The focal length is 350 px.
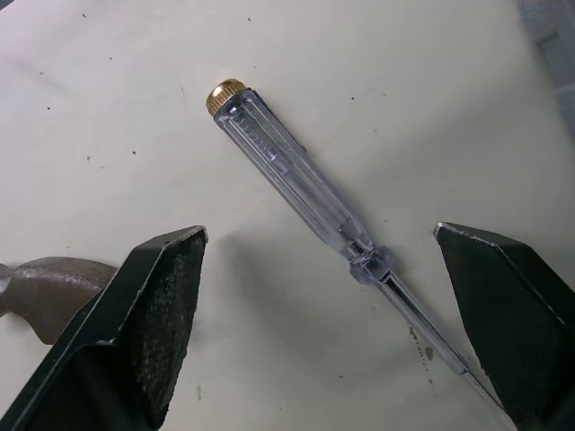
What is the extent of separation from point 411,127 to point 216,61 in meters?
0.06

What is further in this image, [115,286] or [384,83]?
[384,83]

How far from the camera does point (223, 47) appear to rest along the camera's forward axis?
4.17 inches

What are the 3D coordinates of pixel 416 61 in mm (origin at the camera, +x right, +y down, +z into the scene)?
(36, -43, 97)

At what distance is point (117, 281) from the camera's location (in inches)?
2.56

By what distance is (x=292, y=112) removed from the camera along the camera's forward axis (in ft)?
0.35

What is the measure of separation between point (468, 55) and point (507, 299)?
0.07 m

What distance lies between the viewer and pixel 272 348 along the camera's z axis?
0.372ft

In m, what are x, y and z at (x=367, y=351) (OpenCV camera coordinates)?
(0.025, 0.043, 0.109)

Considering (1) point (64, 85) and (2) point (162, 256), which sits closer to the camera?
(2) point (162, 256)

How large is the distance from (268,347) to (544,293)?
79 millimetres

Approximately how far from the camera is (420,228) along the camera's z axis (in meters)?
0.10

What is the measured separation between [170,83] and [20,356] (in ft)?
0.38

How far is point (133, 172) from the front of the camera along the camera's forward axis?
0.12m

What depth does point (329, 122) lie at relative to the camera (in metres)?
0.10

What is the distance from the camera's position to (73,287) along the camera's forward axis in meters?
0.11
